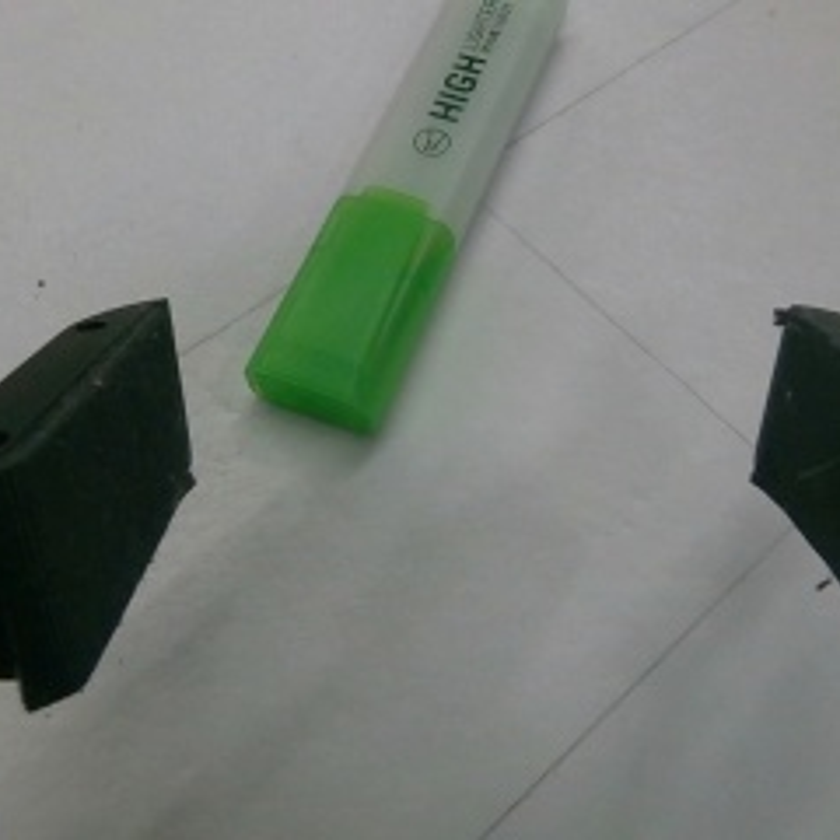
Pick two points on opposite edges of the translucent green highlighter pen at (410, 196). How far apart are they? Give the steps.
True size ≈ 2.3 cm
Edge pixels: (357, 170), (467, 225)
Size in pixels = √((467 − 357)² + (225 − 170)²) = 123 px
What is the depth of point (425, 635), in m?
0.117
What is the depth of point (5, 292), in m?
0.143
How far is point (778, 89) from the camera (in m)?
0.170
